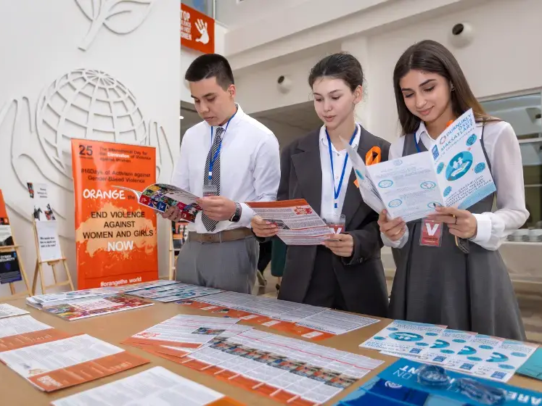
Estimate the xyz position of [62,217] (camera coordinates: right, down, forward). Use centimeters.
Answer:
(-210, 14, 423)

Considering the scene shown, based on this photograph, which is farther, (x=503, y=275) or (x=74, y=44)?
(x=74, y=44)

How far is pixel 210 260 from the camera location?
2.05 meters

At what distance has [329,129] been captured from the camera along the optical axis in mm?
1808

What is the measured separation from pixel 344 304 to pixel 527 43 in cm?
545

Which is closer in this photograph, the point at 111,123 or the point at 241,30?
the point at 111,123

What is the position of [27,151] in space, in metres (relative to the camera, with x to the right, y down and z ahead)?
(-2.29, -0.48, 3.93)

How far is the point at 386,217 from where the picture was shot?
4.55 feet

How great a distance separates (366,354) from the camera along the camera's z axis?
1.03 m

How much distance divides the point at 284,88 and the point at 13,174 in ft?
17.2

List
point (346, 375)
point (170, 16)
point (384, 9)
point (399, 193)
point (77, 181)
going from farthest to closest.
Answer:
point (384, 9) > point (170, 16) > point (77, 181) > point (399, 193) > point (346, 375)

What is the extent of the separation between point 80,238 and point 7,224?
2.03 ft

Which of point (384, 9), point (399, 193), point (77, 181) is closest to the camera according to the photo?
point (399, 193)

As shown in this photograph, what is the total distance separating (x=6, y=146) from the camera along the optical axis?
3797 millimetres

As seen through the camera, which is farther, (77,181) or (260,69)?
(260,69)

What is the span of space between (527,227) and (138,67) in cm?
534

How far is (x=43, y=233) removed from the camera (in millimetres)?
3868

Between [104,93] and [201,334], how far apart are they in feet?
13.2

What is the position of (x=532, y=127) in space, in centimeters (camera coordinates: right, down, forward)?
(342, -99, 578)

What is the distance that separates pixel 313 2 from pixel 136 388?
7.29 m

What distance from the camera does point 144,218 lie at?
14.6ft

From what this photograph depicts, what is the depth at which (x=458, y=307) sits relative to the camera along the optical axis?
137cm

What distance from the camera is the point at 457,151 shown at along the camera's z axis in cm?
117
